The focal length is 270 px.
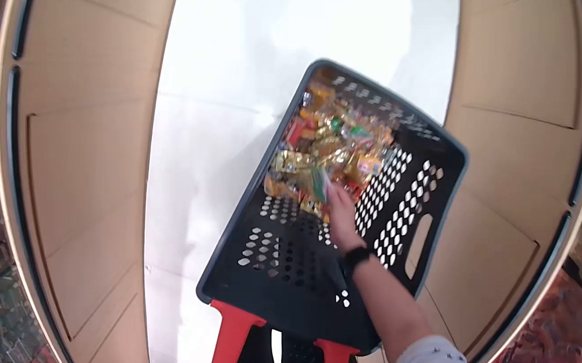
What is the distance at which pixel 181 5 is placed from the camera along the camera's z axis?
802 mm

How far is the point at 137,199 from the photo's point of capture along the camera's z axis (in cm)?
97.0

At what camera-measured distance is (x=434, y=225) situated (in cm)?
49.5

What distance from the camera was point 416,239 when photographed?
1.737 feet

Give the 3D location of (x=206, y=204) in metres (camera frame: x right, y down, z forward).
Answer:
(-0.324, 0.089, 1.019)

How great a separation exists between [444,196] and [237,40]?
796 mm

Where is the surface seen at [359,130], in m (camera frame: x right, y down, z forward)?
(0.202, -0.146, 0.774)

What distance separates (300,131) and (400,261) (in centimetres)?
48.0

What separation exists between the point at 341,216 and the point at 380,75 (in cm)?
64.0

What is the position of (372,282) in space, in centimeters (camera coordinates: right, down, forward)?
(13.5, 16.2, 40.7)

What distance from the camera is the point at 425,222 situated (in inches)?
20.80

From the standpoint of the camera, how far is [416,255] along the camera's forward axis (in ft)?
1.666

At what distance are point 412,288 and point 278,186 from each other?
517 mm

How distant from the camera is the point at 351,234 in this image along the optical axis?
1.582 feet

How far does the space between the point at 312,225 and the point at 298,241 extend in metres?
0.124

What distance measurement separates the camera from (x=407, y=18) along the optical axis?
83.2cm

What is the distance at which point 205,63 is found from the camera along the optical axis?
0.869 metres

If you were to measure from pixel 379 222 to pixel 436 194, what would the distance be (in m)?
0.207
